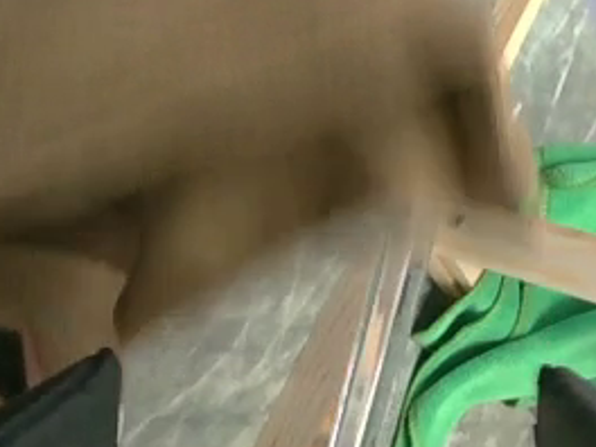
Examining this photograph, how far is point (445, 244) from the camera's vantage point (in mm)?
383

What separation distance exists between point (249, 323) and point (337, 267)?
54mm

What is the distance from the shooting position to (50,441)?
0.12 m

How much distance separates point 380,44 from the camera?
18.3cm

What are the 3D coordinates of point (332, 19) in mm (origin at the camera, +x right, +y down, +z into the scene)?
(7, -40, 178)

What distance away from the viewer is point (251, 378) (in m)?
0.35

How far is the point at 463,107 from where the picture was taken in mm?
202

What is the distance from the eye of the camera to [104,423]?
0.14 metres

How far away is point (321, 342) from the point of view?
0.38 m

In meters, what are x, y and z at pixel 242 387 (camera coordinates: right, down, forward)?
(-0.021, 0.065, 0.351)

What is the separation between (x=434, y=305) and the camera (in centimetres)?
43.9

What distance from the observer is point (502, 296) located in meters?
0.44

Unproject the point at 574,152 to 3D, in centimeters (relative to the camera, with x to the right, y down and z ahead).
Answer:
(13.6, -3.5, 42.9)

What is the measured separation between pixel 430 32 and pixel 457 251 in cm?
20.1

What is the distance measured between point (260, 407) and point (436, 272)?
0.386 ft

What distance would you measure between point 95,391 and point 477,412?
44.0 centimetres
